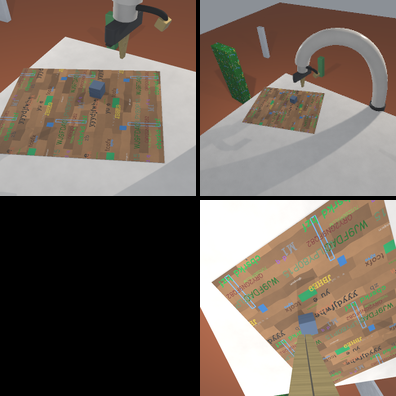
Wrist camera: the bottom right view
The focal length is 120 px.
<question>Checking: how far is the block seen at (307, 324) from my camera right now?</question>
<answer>It's roughly 26.1 centimetres from the lens.</answer>
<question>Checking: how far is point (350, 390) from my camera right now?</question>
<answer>It's roughly 198.8 centimetres from the lens.</answer>
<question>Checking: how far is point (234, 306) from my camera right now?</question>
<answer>It's roughly 27.1 centimetres from the lens.</answer>
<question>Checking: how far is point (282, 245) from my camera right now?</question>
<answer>It's roughly 23.1 centimetres from the lens.</answer>
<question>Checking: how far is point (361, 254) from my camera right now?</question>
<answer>It's roughly 24.6 centimetres from the lens.</answer>
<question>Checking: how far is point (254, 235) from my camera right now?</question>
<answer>It's roughly 22.2 centimetres from the lens.</answer>
